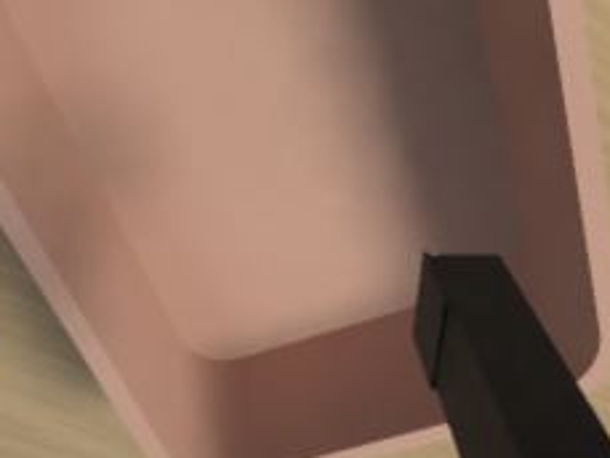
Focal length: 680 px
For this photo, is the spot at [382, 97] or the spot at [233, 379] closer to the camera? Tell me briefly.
The spot at [382, 97], by the look of it.

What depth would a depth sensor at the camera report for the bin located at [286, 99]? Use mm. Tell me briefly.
Close to 233 mm.

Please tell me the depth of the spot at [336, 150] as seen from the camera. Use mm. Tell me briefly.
I'd estimate 244 mm.

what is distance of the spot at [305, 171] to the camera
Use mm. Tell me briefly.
The depth is 247 mm.

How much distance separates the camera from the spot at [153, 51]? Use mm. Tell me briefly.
It's roughly 220 mm from the lens.

